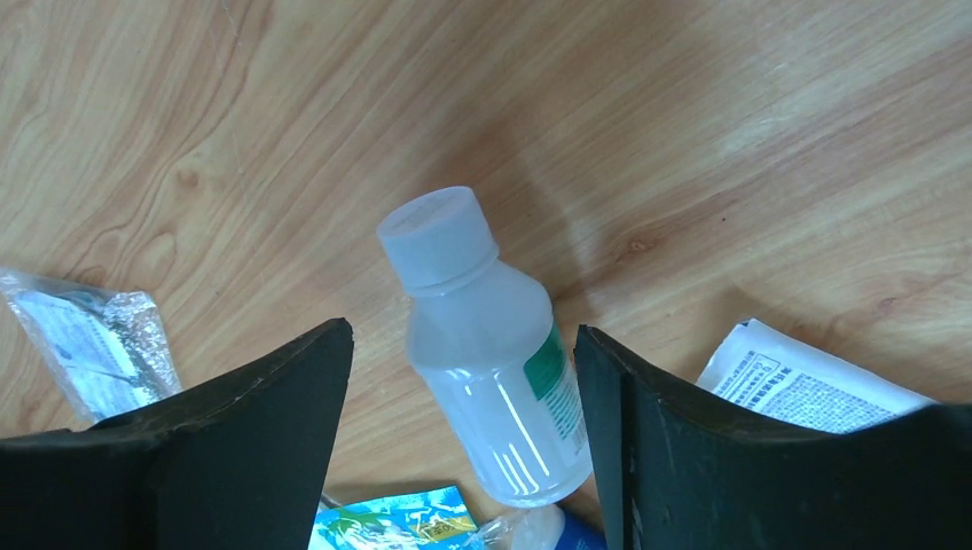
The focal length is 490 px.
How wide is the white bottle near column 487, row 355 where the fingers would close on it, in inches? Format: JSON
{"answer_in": 1.6}

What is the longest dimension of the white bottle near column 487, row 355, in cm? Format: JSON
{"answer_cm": 9.9}

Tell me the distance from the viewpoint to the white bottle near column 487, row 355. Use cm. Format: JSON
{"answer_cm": 12.8}

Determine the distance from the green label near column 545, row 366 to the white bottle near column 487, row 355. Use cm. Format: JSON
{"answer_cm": 1.8}

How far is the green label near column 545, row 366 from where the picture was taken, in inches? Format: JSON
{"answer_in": 5.3}

